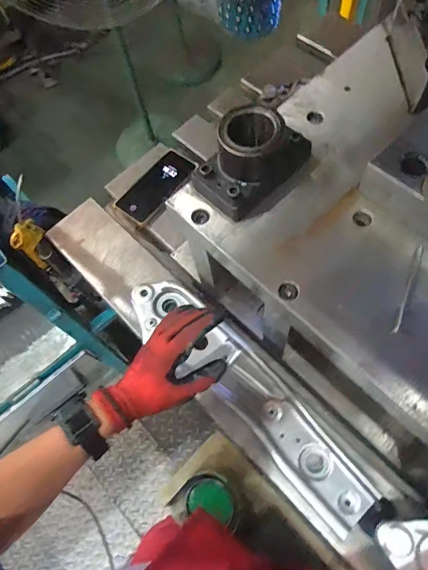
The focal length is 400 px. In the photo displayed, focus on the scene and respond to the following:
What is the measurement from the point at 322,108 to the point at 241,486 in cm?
52.7

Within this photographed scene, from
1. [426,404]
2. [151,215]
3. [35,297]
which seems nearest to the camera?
[426,404]

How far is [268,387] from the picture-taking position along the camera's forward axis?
22.17 inches

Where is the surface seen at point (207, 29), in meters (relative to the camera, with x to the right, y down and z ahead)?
(-0.031, -1.293, 2.043)

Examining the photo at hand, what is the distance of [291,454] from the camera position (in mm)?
531

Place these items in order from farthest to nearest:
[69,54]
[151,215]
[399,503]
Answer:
[69,54], [151,215], [399,503]

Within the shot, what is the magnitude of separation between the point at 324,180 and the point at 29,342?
0.877 metres

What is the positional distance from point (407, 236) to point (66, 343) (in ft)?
2.747

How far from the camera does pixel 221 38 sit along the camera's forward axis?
6.849 feet

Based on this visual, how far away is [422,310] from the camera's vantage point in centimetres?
42.8

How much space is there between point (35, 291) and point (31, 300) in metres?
0.029

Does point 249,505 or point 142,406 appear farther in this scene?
point 249,505

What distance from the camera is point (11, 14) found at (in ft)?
6.132

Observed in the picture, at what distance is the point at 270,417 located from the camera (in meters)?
0.550

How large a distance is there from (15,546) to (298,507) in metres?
0.451

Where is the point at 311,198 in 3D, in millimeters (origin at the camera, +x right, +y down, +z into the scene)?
(111, -98, 460)

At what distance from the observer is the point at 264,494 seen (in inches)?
22.14

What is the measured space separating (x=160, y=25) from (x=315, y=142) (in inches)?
79.79

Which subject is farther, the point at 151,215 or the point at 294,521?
the point at 151,215

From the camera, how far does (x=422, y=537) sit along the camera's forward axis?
17.42 inches

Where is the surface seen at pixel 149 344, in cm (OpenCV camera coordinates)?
(-7.7, 7.2, 48.3)

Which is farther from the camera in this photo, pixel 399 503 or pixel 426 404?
pixel 399 503

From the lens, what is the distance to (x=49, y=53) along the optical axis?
6.753ft
